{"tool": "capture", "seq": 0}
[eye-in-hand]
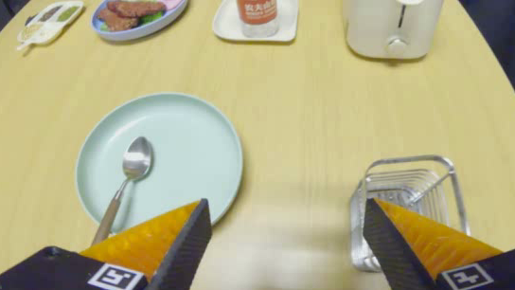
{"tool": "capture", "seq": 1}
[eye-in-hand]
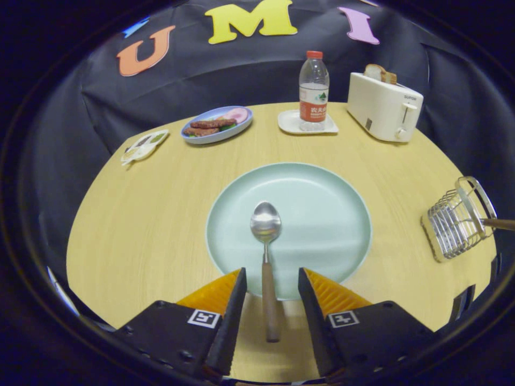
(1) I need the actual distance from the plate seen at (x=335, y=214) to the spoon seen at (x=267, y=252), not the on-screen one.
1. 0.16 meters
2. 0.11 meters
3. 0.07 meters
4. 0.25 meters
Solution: 2.
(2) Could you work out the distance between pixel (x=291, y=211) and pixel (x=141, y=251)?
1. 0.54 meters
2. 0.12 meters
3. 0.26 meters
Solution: 3.
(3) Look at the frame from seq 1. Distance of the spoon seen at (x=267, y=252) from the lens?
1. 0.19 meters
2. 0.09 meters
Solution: 1.
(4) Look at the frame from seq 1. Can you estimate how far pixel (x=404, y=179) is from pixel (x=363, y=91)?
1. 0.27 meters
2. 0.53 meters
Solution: 1.
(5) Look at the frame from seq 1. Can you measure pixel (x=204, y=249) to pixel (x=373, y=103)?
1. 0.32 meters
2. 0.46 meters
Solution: 2.
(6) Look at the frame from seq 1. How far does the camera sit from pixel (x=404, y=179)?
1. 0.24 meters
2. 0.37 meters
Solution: 1.
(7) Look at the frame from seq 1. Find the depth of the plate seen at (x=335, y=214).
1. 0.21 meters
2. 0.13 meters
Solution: 1.
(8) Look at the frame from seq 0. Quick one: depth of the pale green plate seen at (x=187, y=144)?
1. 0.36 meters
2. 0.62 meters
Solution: 1.
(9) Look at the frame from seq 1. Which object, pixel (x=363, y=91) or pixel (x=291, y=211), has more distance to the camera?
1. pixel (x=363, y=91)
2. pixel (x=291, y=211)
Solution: 1.
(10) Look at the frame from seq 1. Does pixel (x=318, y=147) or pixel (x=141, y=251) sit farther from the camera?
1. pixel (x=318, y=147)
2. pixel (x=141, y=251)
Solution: 1.
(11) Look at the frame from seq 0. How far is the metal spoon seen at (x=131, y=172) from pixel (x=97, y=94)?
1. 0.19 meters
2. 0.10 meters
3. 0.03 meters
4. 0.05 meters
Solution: 1.
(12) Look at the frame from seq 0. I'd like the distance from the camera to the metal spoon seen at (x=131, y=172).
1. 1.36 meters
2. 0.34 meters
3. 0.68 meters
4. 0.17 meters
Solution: 2.
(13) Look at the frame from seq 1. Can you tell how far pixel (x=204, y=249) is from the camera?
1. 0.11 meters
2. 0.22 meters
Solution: 2.
